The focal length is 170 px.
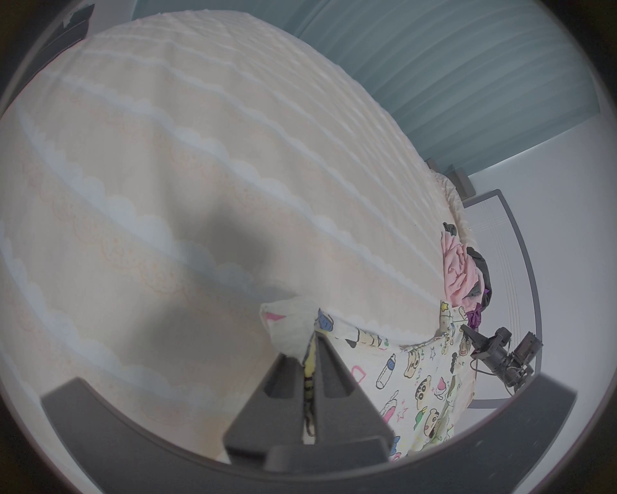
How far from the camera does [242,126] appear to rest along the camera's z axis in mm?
131

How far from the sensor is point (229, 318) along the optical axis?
0.087 metres

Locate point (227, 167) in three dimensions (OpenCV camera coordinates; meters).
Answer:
(-0.061, -0.061, 0.112)

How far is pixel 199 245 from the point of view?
0.089m

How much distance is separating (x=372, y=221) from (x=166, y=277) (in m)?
0.217

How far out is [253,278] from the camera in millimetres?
103

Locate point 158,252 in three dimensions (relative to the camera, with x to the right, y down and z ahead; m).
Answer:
(-0.083, 0.003, 0.074)

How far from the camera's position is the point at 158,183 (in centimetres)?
8.0

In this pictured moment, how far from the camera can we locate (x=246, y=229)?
10.9 cm

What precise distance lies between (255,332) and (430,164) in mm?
1710

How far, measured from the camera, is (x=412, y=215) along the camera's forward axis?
32.2 cm

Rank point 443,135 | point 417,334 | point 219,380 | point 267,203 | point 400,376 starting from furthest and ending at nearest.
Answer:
point 443,135
point 417,334
point 400,376
point 267,203
point 219,380

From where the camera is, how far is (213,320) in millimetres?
82

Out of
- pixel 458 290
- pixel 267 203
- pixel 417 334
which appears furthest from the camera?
pixel 458 290

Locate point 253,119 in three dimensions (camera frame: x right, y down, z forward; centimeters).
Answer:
(-5.6, -13.1, 14.1)

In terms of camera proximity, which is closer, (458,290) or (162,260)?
(162,260)

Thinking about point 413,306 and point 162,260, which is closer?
point 162,260

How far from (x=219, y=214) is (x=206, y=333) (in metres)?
0.074

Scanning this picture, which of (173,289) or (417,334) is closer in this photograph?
(173,289)

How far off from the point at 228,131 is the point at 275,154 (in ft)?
0.158

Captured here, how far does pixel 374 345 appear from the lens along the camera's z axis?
14.0 centimetres

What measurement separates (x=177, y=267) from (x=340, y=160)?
0.715ft
